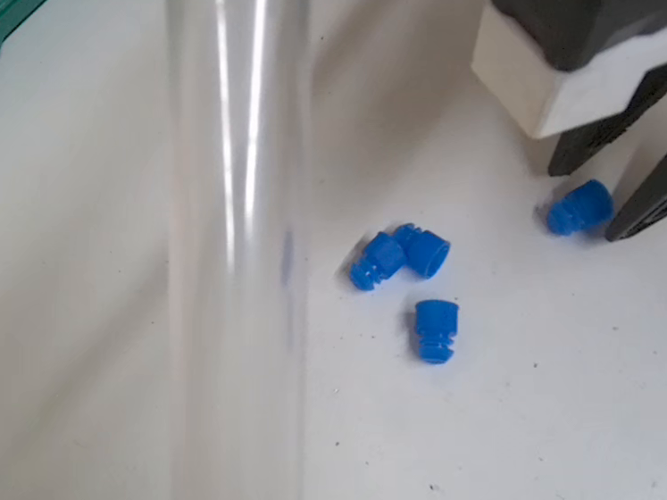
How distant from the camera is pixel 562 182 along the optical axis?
0.899 feet

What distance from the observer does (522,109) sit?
17.4 centimetres

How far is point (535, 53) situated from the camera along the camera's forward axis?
0.540ft

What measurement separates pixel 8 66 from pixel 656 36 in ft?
0.978

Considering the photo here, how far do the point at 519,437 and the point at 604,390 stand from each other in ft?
0.117

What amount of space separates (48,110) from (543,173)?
0.239 metres

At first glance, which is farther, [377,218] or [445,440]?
[377,218]

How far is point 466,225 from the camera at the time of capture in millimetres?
265

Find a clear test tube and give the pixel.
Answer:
[235, 239]

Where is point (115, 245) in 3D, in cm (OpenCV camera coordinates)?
(-10.0, -0.2, 26.1)

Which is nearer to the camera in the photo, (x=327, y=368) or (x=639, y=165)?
(x=327, y=368)

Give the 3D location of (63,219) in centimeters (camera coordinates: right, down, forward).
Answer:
(-12.8, -1.4, 26.8)

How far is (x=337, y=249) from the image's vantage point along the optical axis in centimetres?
26.0

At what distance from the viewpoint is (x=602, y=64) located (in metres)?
0.163

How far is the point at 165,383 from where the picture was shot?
230 mm

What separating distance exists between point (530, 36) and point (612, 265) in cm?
12.3

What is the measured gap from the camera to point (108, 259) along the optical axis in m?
0.257

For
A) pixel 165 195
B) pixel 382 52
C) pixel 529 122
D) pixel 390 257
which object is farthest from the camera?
pixel 382 52
